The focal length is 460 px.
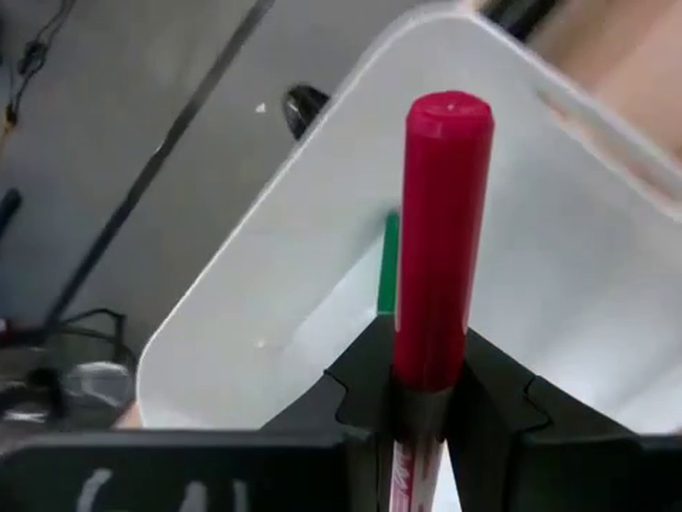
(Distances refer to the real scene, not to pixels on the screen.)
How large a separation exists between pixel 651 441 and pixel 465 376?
0.145 ft

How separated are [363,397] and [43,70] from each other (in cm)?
292.2

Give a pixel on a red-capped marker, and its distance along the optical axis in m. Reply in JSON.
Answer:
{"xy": [445, 214], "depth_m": 0.055}

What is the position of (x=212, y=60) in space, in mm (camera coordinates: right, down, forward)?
(-454, -698, 1687)

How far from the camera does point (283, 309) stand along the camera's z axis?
0.227 meters

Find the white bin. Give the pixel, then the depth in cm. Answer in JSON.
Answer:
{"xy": [280, 300], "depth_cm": 21.9}

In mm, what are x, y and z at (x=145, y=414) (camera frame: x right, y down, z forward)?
(-79, 65, 194)

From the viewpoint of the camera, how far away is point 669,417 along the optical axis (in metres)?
0.154

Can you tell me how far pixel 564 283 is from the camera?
180 mm

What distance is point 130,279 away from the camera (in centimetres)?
182.7

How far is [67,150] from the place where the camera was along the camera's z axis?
2194mm

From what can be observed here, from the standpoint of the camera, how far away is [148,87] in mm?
1892

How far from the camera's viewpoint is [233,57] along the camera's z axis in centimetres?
162.2

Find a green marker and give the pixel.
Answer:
(388, 263)

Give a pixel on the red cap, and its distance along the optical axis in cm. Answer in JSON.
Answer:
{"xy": [424, 373], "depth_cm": 7.3}

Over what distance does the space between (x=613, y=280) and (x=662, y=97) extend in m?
0.073

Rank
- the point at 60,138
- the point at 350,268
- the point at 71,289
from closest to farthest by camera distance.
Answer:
the point at 350,268 → the point at 71,289 → the point at 60,138

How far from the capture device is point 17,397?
4.821 ft

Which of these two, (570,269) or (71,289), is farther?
(71,289)

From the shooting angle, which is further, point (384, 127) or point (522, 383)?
point (384, 127)

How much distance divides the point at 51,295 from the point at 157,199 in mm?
798
